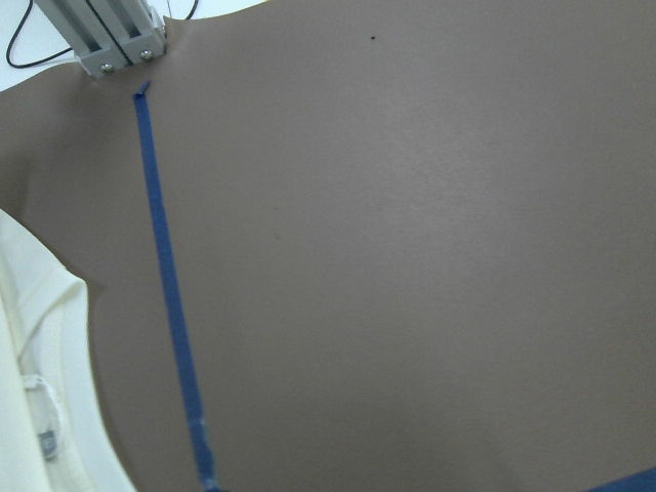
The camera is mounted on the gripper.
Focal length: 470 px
Input: Say whether point column 576, row 144 is located less than 0.2 metres from the camera that shot this.
A) No
B) Yes
Output: A
Input: distance from camera to point column 166, row 367?
A) 0.278 metres
B) 0.563 metres
C) 0.137 metres
Output: A
Input: please estimate depth for point column 296, row 116
A) 0.541 metres
B) 1.362 metres
C) 0.341 metres
D) 0.858 metres
Output: C
Input: Let me check the distance from point column 581, row 16 to point column 296, row 116.
A) 0.217 metres
B) 0.111 metres
C) 0.155 metres
D) 0.079 metres
Output: A
Input: I'd like to know the distance between point column 576, row 144 and point column 166, row 367.
A) 0.286 metres
B) 0.623 metres
C) 0.132 metres
D) 0.061 metres
Output: A
